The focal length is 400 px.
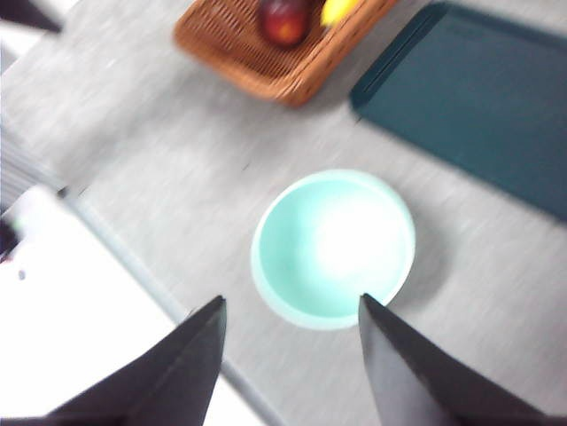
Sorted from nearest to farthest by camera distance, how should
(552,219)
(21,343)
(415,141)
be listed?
(552,219), (415,141), (21,343)

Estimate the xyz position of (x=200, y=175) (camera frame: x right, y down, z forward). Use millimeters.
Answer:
(-97, -40, 432)

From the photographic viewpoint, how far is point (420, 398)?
0.08 m

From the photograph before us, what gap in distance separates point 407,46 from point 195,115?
245 millimetres

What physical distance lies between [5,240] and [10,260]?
25mm

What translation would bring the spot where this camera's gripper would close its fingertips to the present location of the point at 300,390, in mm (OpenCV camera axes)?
(7, 110, 190)

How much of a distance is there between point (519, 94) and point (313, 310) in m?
0.26

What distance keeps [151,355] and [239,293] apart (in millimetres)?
280

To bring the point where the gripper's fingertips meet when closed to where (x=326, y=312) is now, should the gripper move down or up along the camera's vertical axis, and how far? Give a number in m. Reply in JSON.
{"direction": "down", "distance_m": 0.047}

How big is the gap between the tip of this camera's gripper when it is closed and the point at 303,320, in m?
0.18

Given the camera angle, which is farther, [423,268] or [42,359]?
[42,359]

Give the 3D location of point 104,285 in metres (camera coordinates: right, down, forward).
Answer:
(-0.191, 0.076, 0.414)

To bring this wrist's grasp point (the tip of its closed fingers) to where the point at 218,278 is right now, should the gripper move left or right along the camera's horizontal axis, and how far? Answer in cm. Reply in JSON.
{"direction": "left", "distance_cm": 6.9}

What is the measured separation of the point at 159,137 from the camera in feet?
1.56

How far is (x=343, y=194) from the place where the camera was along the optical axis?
0.33 meters

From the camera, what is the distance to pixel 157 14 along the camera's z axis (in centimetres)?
57.4

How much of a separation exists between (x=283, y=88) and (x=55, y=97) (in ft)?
1.28

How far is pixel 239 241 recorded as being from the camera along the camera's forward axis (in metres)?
0.38

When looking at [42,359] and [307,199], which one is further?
[42,359]

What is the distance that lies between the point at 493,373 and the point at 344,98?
27.9cm

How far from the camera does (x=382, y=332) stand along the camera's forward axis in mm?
95

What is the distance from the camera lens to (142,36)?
1.851 ft

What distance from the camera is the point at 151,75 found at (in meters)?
0.52

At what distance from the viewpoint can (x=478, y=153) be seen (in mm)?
340

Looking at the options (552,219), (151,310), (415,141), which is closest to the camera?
(552,219)

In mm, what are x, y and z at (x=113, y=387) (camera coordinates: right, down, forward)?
(-33, 33, 75)

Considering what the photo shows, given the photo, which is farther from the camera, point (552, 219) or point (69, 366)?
point (69, 366)
